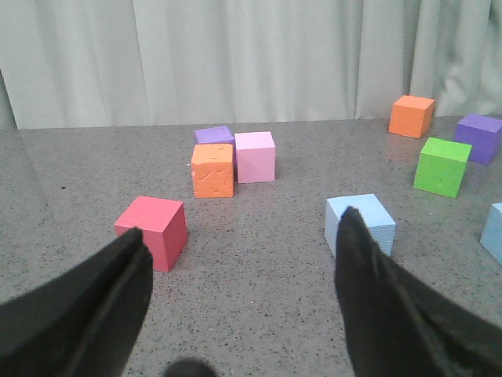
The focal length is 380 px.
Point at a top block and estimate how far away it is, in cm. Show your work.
Location: (412, 111)
Edges: (407, 136), (415, 97)
Apparent size = sqrt((415 - 407)^2 + (136 - 97)^2) = 40 px
Physical size ≈ 7.7 cm
Depth = focal length * physical size / apparent size = 380 * 7.7 / 40 = 73.2 cm
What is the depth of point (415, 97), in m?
0.762
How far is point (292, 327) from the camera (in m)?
0.381
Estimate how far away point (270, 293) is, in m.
0.420
